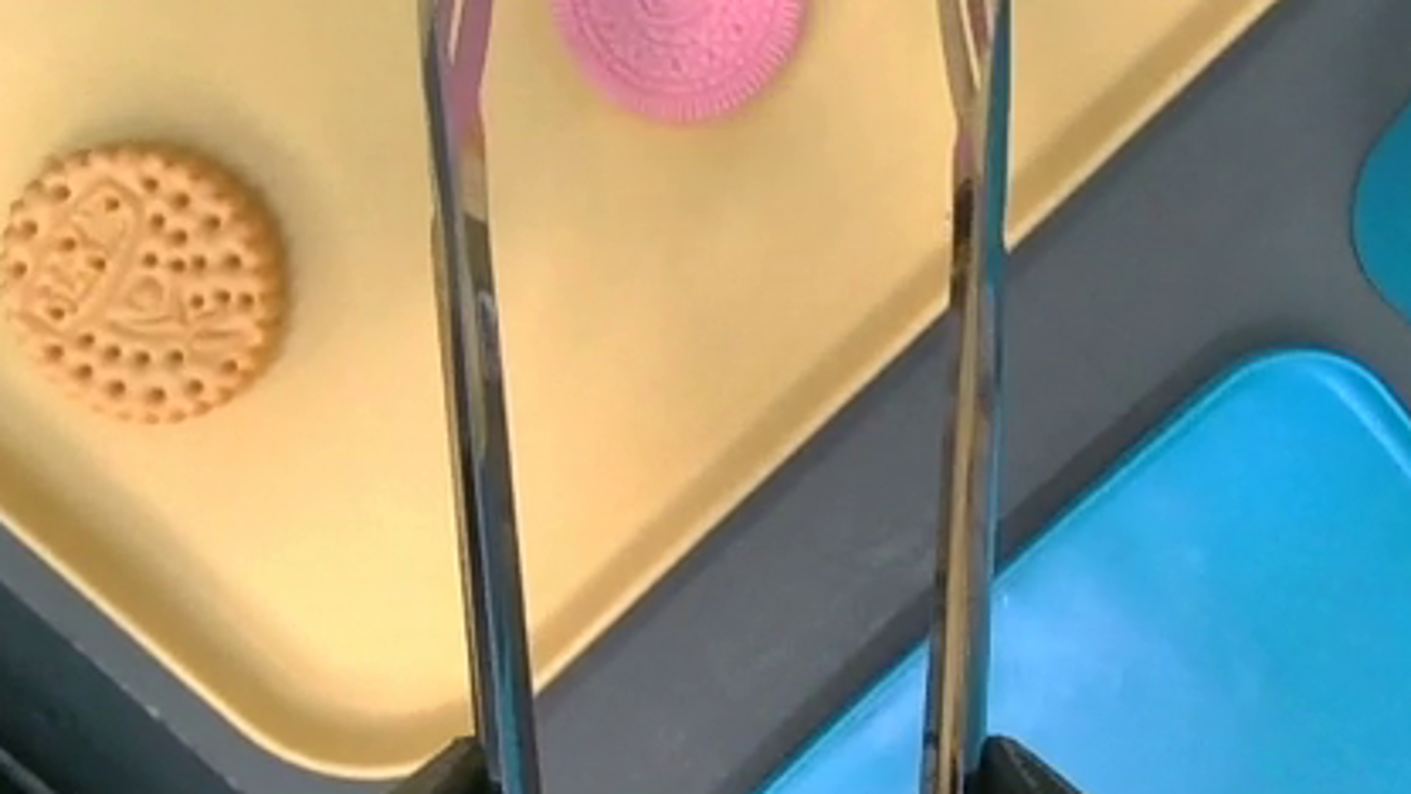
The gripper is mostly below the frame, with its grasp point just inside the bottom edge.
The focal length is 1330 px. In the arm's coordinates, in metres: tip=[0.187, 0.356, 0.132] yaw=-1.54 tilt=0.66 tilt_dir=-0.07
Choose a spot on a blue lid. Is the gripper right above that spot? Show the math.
Blue lid: pixel (1280, 643)
Spot straight below the gripper: (695, 557)
Gap right in the image ≈ 0.122 m
Gap up in the image ≈ -0.019 m
Image right, in the arm's axes = (cos(yaw), sin(yaw)) = (cos(-1.54), sin(-1.54)) = (0.031, -1.000)
Image up, in the arm's axes = (-sin(yaw), cos(yaw)) = (1.000, 0.031)
Move = gap right × image right + gap up × image up = 0.122 × (0.031, -1.000) + (-0.019) × (1.000, 0.031) = (-0.015, -0.123) m
Target = tip + move = (0.187, 0.356) + (-0.015, -0.123) = (0.172, 0.233) m
Distance to move = √((-0.015)² + (-0.123)²) = 0.124 m
Lined up (within 0.02 m)? 0.124 ≥ 0.02, so no
